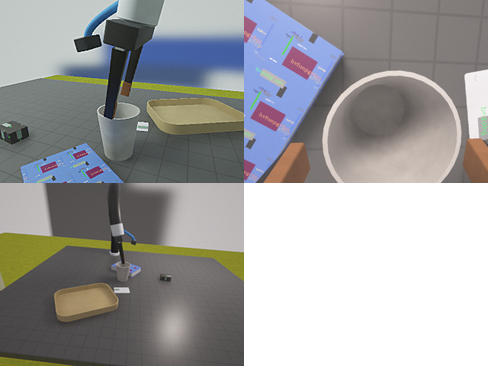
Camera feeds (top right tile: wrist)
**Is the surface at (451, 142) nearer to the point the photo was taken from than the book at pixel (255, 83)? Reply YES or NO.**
YES.

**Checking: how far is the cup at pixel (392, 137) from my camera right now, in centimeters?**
21.5cm.

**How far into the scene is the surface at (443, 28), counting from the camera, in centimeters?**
22.1cm.

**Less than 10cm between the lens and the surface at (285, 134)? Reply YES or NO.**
NO.

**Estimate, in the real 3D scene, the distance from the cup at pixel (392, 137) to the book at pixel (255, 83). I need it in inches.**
5.5in.

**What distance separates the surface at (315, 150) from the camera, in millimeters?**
231mm.

